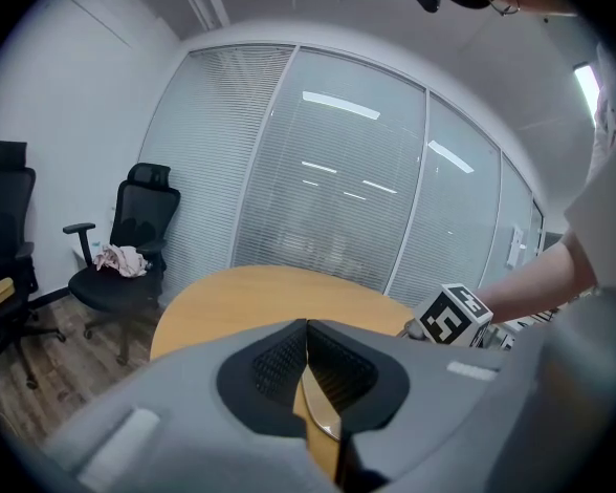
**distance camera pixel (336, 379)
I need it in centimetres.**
7.7 centimetres

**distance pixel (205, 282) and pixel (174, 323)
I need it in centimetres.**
22.3 centimetres

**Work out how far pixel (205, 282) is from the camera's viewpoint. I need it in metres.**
0.478 metres

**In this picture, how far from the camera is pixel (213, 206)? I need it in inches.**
37.4 inches

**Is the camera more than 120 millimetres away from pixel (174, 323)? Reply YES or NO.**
YES

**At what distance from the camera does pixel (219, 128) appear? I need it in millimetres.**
855 millimetres

